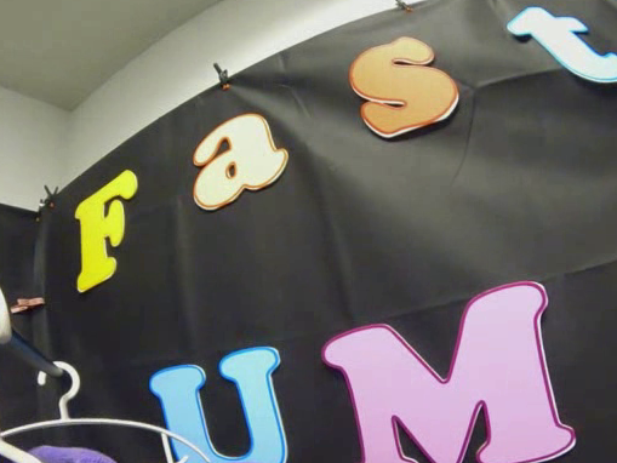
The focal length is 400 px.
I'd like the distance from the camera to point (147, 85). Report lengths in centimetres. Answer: 158.7
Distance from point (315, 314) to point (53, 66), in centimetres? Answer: 213.2
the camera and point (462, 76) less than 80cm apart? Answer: yes
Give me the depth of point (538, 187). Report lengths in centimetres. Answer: 50.6
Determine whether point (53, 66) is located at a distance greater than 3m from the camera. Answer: no
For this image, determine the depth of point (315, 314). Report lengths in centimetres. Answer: 59.0
